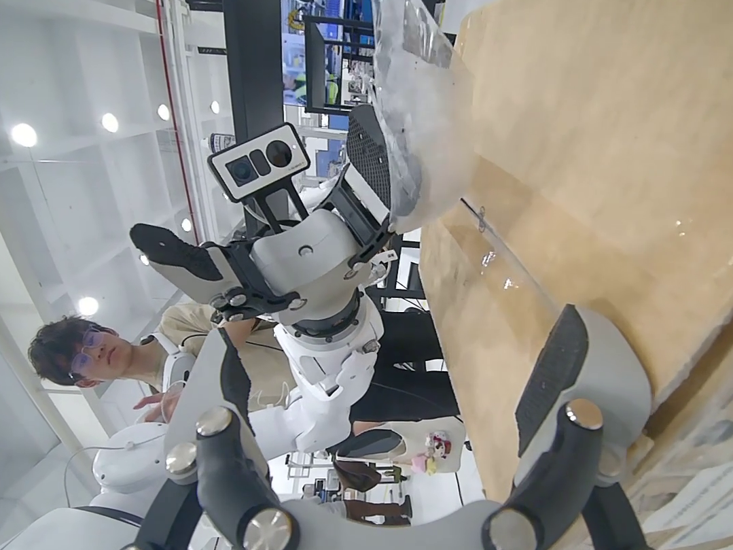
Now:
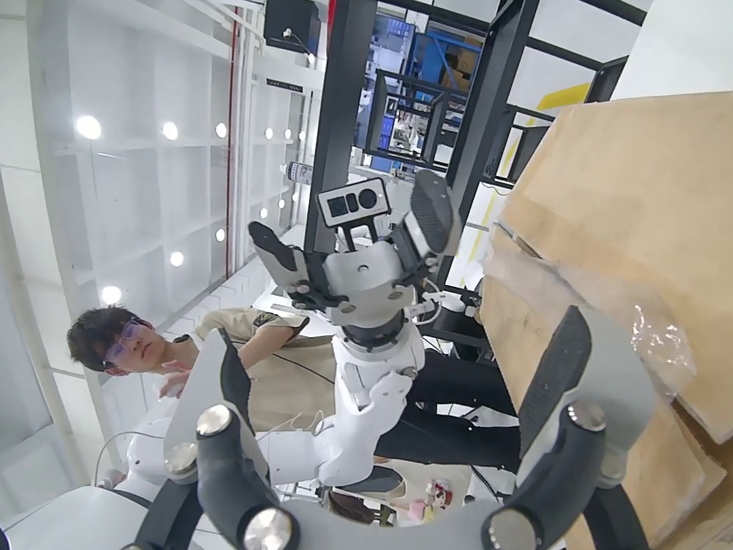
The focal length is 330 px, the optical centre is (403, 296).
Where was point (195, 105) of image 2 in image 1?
[131, 90]
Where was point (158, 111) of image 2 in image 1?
[94, 103]
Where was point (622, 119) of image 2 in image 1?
[508, 16]
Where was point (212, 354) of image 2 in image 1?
on the gripper
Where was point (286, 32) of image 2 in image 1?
out of view
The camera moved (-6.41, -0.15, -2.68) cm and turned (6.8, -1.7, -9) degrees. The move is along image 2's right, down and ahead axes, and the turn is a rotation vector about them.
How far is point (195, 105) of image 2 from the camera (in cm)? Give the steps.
Same point in image 1: (131, 90)
Lens distortion: too large to triangulate
Depth by eye ≈ 452.2 cm
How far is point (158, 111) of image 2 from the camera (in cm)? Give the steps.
Same point in image 1: (94, 103)
Lens distortion: too large to triangulate
Depth by eye ≈ 398.6 cm
